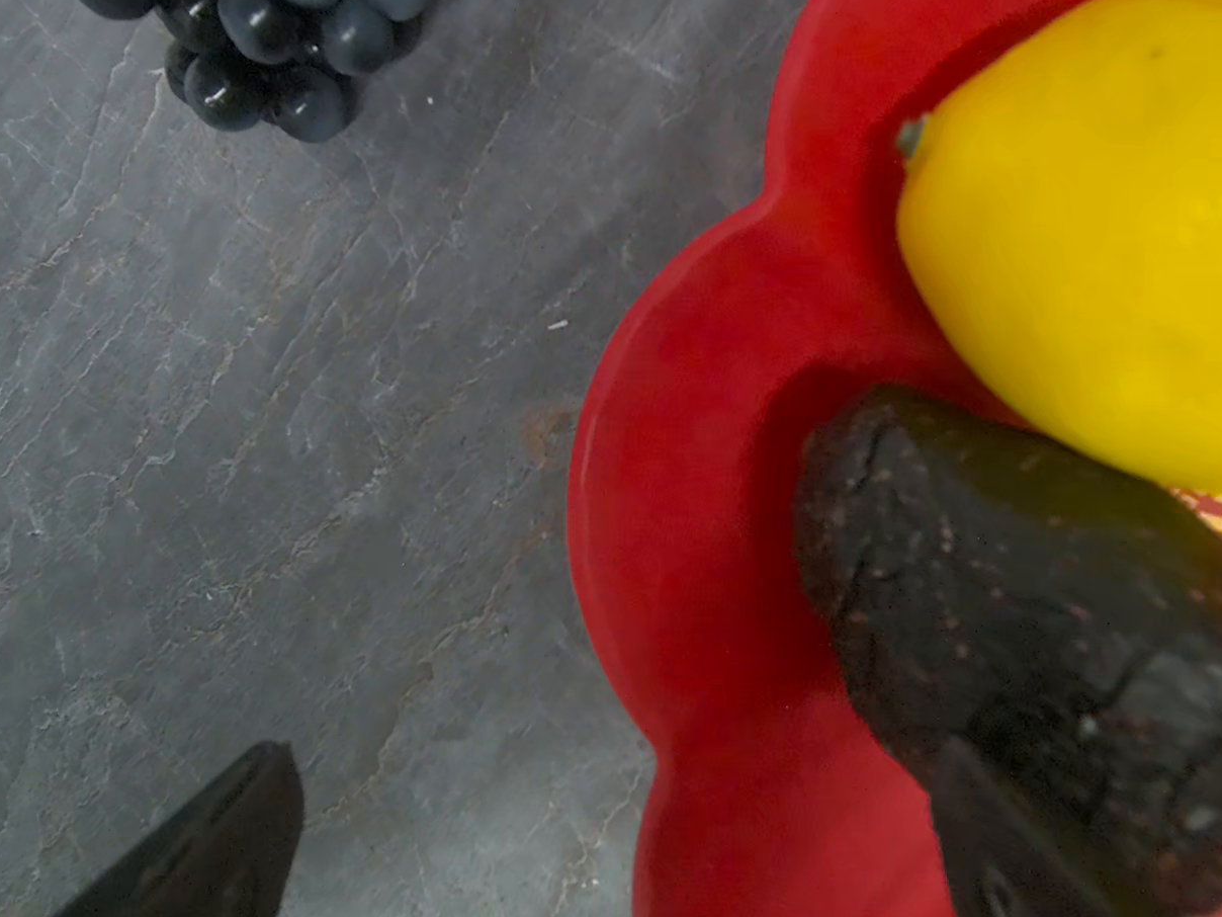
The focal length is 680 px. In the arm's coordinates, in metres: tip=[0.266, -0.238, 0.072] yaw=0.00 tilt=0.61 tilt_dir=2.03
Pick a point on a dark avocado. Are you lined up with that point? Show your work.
Dark avocado: pixel (1051, 662)
Going straight down, the gripper lands at: (650, 716)
Offset right in the image ≈ 0.056 m
Offset up in the image ≈ 0.016 m
Image right, in the arm's axes = (cos(yaw), sin(yaw)) = (cos(0.00), sin(0.00)) = (1.000, 0.000)
Image up, in the arm's axes = (-sin(yaw), cos(yaw)) = (0.000, 1.000)
Move = offset right × image right + offset up × image up = 0.056 × (1.000, 0.000) + 0.016 × (0.000, 1.000) = (0.056, 0.016) m
Target = tip + move = (0.266, -0.238) + (0.056, 0.016) = (0.322, -0.222) m
Distance to move = √(0.056² + 0.016²) = 0.058 m
Lined up (within 0.02 m)? 0.058 ≥ 0.02, so no
